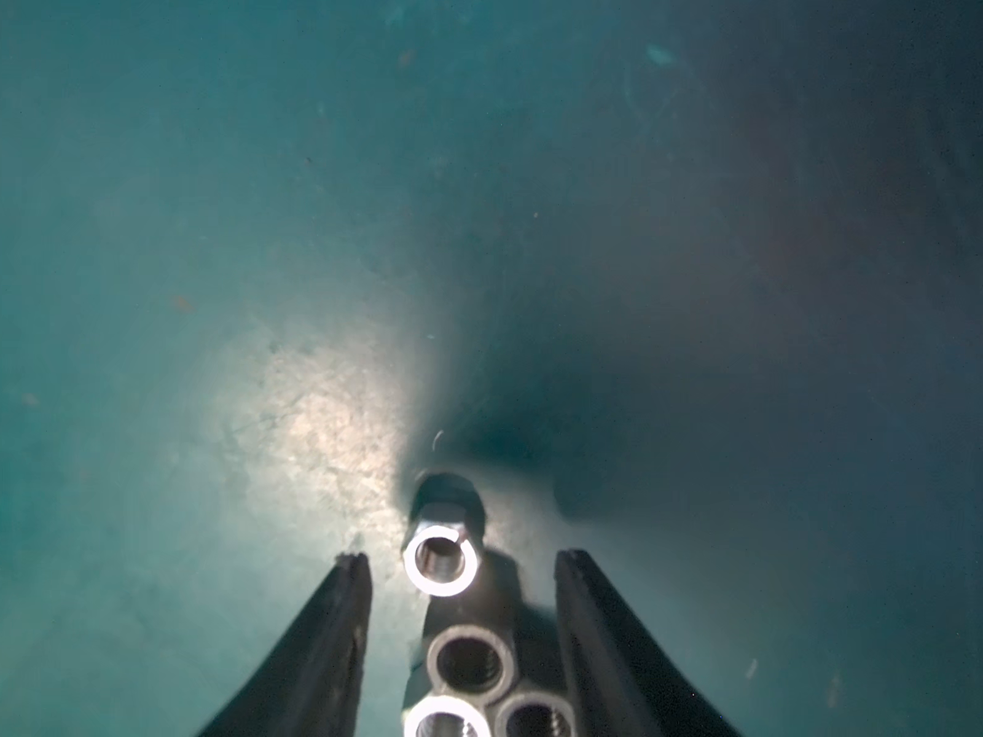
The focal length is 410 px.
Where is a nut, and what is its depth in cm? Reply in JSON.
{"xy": [443, 556], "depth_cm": 11.0}
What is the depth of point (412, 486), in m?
0.110
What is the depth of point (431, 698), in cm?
10.7
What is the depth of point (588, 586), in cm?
8.1
